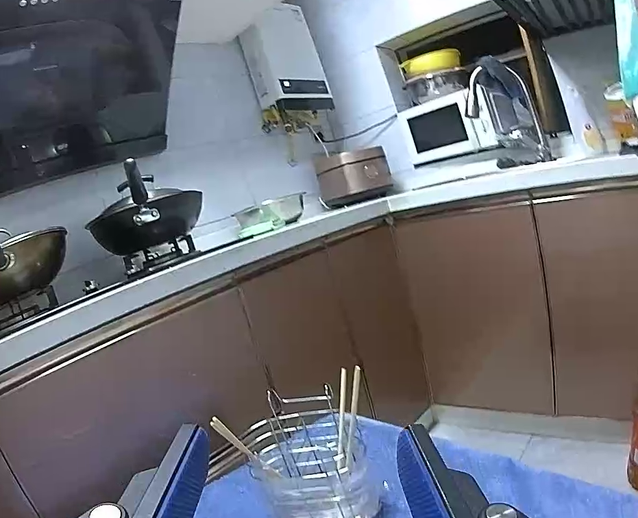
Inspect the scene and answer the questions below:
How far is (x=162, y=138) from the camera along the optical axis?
1.31 meters

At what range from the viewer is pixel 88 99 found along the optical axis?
3.222ft

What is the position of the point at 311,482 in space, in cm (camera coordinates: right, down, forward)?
(-0.7, 24.6, 41.9)

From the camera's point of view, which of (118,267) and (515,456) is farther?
(118,267)

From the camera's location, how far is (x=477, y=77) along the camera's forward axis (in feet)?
4.09

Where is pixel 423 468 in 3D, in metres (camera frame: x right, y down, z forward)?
(0.026, 0.049, 0.090)

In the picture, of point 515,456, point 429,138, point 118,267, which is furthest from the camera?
point 429,138

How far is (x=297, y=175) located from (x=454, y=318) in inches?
37.26

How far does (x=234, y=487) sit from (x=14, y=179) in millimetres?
1032

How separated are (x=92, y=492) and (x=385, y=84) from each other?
5.916 feet

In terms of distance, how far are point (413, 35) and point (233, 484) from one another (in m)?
1.82

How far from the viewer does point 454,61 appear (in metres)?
1.58

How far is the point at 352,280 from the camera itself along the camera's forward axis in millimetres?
1131

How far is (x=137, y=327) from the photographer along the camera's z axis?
69.8 cm

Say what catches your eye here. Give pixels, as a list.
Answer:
- clear holder [321,487]

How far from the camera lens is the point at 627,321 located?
849mm

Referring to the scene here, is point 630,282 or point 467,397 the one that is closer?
point 630,282

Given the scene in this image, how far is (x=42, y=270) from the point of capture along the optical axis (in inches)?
30.22
